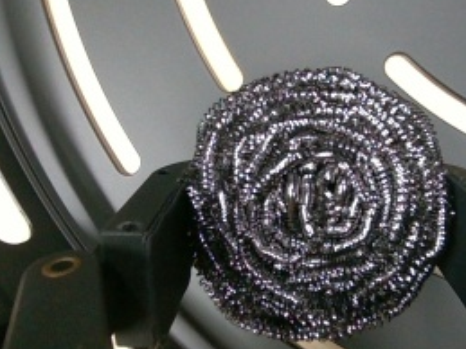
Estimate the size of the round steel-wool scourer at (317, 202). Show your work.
True span ≈ 5.4 cm
Edges: (303, 70), (333, 336)
Span in the image = √((333 - 303)² + (336 - 70)²) = 268 px
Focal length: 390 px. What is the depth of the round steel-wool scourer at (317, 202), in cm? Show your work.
Distance from the camera = focal length · true span / span in the image = 390 · 5.4 / 268 = 7.9 cm
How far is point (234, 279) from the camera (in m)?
0.081
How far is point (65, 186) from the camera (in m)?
0.122
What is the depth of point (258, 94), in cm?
7.6
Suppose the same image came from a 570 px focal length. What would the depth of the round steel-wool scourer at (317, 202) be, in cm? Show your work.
Distance from the camera = focal length · true span / span in the image = 570 · 5.4 / 268 = 11.5 cm
